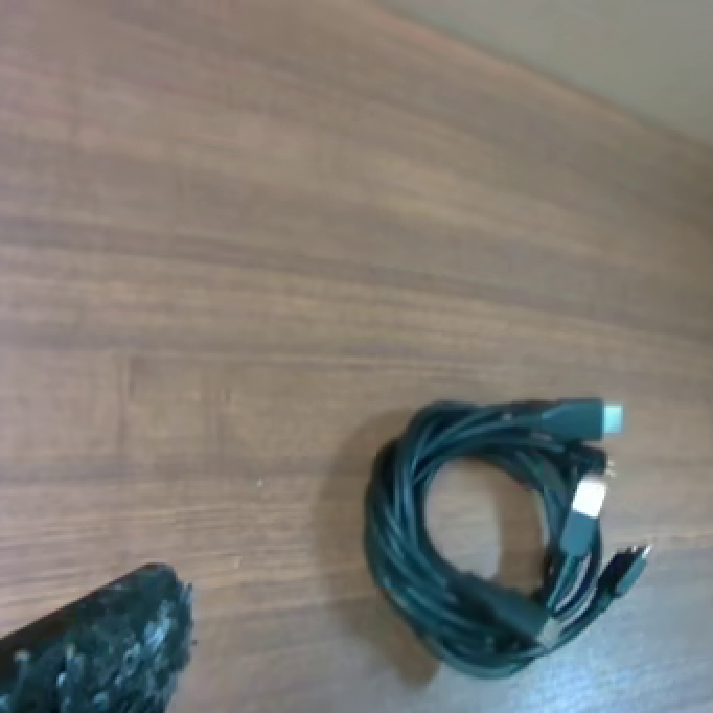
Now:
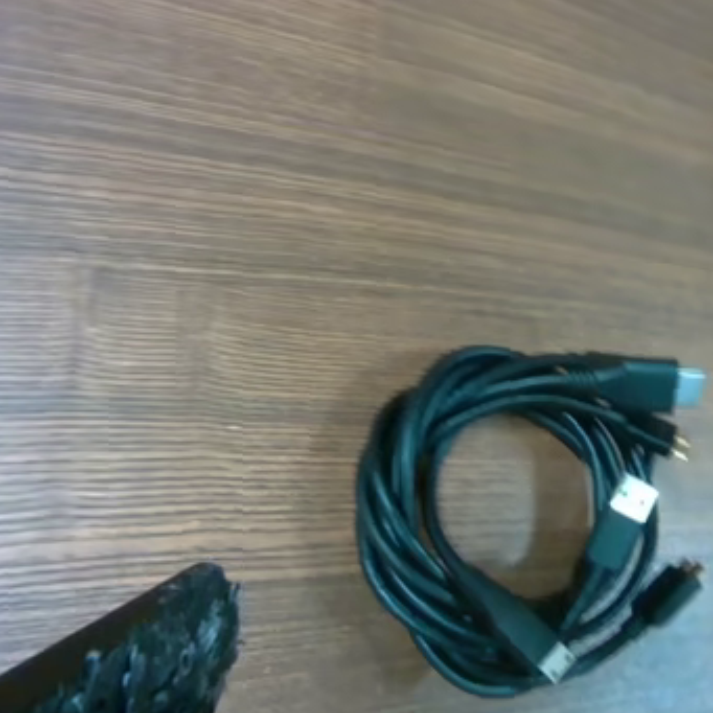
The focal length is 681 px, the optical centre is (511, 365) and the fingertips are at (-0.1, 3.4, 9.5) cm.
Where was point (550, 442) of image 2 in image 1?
[505, 478]
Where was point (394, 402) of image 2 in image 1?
[385, 450]
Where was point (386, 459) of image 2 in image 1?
[390, 492]
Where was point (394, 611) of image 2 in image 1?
[409, 615]
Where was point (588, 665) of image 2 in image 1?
[571, 635]
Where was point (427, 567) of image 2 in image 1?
[432, 577]
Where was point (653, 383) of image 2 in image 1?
[584, 418]
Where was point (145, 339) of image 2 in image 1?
[177, 414]
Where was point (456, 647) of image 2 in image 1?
[462, 639]
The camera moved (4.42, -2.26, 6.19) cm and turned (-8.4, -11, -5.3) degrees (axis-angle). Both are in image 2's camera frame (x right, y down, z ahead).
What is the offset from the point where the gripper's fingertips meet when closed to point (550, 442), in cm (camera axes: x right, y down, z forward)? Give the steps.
Match in image 1: (505, 478)
Lens distortion: small
With the camera's turn undone = (505, 478) rotated by (8.4, 11, 5.3) degrees = (630, 383)
Shift in x = 630 - 550 = 80 px
Pixels from centre = 630 - 511 = 119 px
Depth = (focal length * move right - pixels from centre * move ahead) / shift = (681 * 4.42 - 119 * 6.19) / 80 = (3010.02 - 736.61) / 80 = 2273.41 / 80 = 28.4 cm
Right of the camera = (x - centre x) * depth / focal length = (550 - 511) * 28.4 / 681 = 1.6 cm
Down from the camera = (y - centre y) * depth / focal length = (442 - 365) * 28.4 / 681 = 3.2 cm
Offset = (right, down, depth) - fingertips = (1.6, 3.2, 28.4) - (-0.1, 3.4, 9.5) = (1.7, -0.2, 18.9) cm
Between the fingers? no
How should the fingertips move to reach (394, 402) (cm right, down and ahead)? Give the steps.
Match in image 1: (385, 450)
Lens distortion: small
With the camera's turn undone = (385, 450) rotated by (8.4, 11, 5.3) degrees = (515, 343)
Shift in x = 515 - 394 = 121 px
Pixels from centre = 515 - 511 = 4 px
Depth = (focal length * move right - pixels from centre * move ahead) / shift = (681 * 4.42 - 4 * 6.19) / 121 = (3010.02 - 24.76) / 121 = 2985.26 / 121 = 24.7 cm
Right of the camera = (x - centre x) * depth / focal length = (394 - 511) * 24.7 / 681 = -4.2 cm
Down from the camera = (y - centre y) * depth / focal length = (402 - 365) * 24.7 / 681 = 1.3 cm
Offset = (right, down, depth) - fingertips = (-4.2, 1.3, 24.7) - (-0.1, 3.4, 9.5) = (-4.1, -2.1, 15.2) cm
Between the fingers? no
